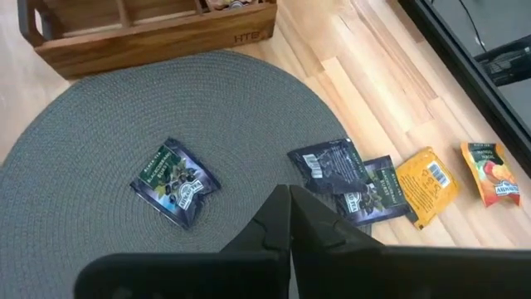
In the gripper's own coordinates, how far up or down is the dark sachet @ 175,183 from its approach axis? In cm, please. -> down 6.5 centimetres
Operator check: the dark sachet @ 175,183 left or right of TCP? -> left
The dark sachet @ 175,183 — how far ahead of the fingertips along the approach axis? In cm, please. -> 13.7 centimetres
